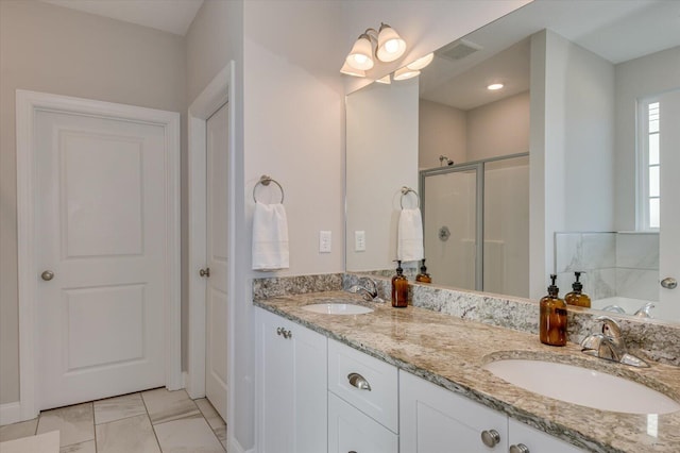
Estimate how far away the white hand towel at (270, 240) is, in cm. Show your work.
Edge pixels: (270, 204), (270, 269)
True size ≈ 31.3 cm
Size in pixels = 269 − 204 = 65 px
Focal length ≈ 390 px
Distance = focal length × true size / size in pixels = 390 × 31.3 / 65 = 187.8 cm
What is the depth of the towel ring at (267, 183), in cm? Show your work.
Edge pixels: (252, 191), (284, 191)
True size ≈ 15.5 cm
Size in pixels = 284 − 252 = 32 px
Distance = focal length × true size / size in pixels = 390 × 15.5 / 32 = 188.9 cm
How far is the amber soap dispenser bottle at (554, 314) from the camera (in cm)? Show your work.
Edge pixels: (553, 274), (553, 346)
True size ≈ 21.2 cm
Size in pixels = 346 − 274 = 72 px
Distance = focal length × true size / size in pixels = 390 × 21.2 / 72 = 114.8 cm
